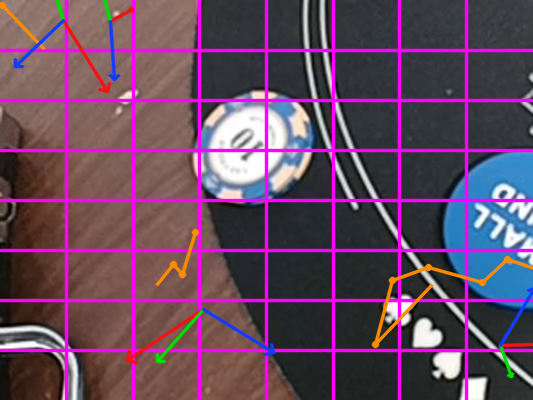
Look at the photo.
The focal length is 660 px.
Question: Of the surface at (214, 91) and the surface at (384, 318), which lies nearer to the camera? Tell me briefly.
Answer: The surface at (384, 318).

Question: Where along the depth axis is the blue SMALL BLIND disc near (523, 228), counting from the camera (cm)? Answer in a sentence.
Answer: The depth is 17.8 centimeters.

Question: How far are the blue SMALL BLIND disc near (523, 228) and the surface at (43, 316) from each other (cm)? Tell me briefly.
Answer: Best guess: 17.5 centimeters.

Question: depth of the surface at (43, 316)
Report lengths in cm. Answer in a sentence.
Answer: The surface at (43, 316) sits about 24.2 centimeters away.

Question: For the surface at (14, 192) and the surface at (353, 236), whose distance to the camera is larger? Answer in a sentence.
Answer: The surface at (14, 192) lies farther out.

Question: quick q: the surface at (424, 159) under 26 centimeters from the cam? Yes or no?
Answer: yes

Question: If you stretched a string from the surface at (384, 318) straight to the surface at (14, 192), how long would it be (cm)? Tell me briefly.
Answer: About 16.5 centimeters.

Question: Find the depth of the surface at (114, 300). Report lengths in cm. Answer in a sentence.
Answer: It's 23.1 centimeters away.

